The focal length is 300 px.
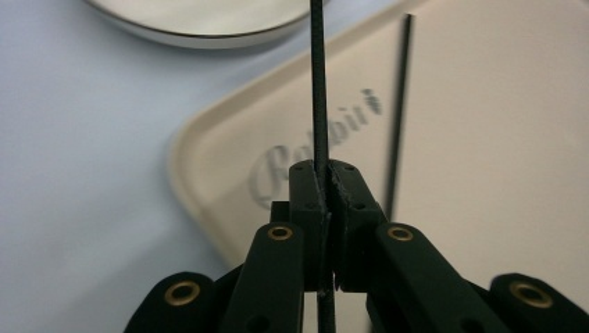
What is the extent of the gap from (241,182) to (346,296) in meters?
0.077

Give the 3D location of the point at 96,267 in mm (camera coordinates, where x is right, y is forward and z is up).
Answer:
(-92, 139, -47)

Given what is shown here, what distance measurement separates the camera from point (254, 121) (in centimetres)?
17.9

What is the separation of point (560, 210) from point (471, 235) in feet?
0.210

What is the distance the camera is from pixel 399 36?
0.733ft

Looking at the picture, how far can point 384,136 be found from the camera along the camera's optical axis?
0.609 ft

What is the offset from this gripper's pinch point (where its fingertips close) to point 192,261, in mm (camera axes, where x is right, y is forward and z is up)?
(-58, 30, -38)

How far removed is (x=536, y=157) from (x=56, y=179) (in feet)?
0.925

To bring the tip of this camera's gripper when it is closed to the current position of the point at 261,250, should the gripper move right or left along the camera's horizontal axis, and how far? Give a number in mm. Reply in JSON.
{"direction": "left", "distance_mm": 17}

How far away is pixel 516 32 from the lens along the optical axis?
0.243 m

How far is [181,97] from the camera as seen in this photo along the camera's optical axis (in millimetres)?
180

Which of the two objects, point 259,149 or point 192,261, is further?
point 259,149

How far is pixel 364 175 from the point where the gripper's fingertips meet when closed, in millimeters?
67

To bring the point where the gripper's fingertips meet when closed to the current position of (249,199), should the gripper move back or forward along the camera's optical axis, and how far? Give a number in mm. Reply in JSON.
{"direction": "forward", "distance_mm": 46}

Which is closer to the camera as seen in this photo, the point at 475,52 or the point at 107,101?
the point at 107,101

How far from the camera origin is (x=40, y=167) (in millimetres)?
155

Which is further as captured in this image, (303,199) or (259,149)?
(259,149)

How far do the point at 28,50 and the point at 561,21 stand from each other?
0.399 metres

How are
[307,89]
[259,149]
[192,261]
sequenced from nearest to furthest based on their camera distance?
[192,261] < [259,149] < [307,89]

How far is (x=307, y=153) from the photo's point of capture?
17.4 cm

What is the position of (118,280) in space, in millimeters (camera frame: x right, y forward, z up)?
(-81, 138, -53)

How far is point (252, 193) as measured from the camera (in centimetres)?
16.1

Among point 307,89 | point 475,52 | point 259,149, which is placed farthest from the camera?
point 475,52

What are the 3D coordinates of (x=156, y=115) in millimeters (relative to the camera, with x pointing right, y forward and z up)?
(-80, 173, 29)

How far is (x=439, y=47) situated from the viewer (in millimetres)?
224

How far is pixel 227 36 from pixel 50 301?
152 millimetres

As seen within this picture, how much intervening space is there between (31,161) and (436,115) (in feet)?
0.775
